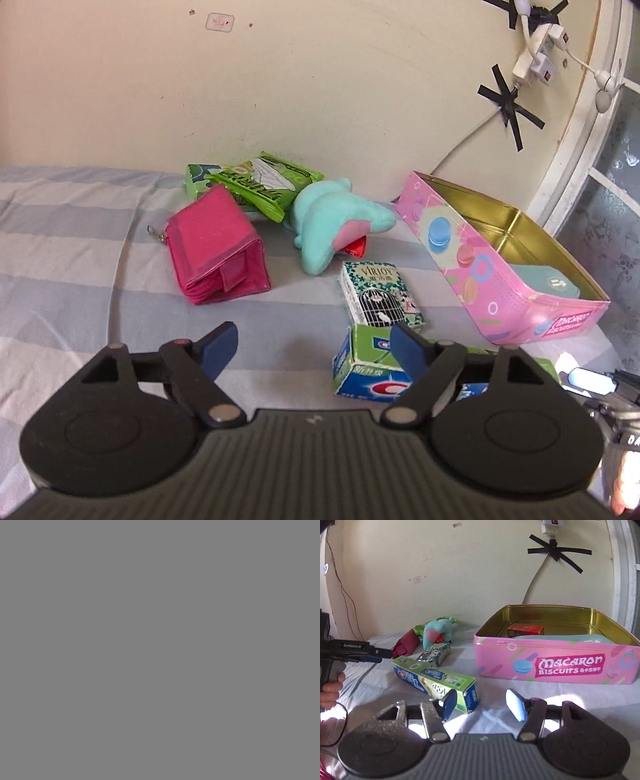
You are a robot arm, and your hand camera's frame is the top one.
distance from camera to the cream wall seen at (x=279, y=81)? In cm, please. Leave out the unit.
32.9
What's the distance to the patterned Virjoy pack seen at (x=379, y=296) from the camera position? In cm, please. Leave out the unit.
23.3
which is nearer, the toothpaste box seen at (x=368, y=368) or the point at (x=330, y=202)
toothpaste box seen at (x=368, y=368)
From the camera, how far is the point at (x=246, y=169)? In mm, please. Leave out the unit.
302
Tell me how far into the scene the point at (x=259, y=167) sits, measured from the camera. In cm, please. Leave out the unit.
31.6
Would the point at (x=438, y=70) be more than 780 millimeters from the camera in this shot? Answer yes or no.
No.
